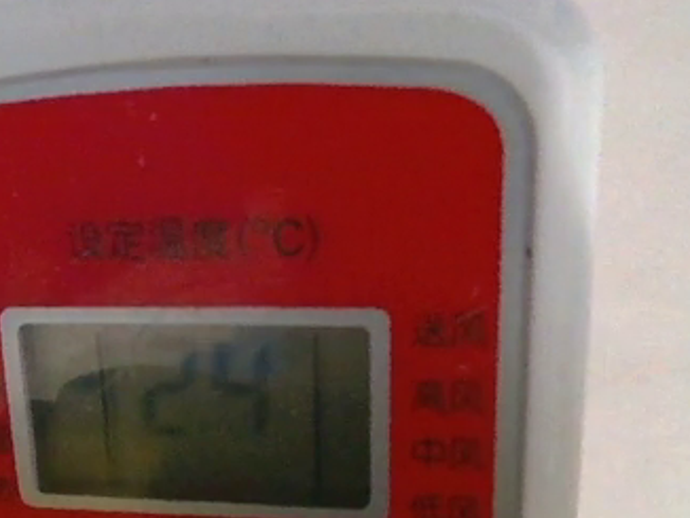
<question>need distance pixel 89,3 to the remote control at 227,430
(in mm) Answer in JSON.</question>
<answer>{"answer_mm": 29}</answer>
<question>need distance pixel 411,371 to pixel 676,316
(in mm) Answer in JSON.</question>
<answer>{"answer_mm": 161}</answer>
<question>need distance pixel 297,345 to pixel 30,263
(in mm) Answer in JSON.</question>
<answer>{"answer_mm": 19}</answer>
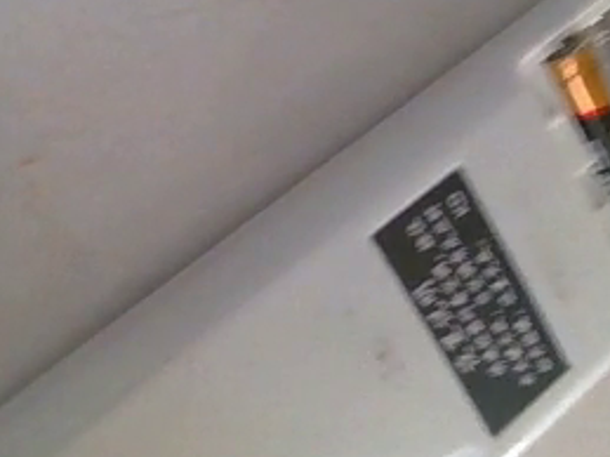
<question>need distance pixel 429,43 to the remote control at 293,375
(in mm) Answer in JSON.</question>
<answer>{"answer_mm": 60}</answer>
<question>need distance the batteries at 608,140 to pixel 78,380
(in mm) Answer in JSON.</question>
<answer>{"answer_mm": 87}</answer>
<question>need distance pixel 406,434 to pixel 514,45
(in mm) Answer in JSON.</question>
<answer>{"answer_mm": 58}</answer>
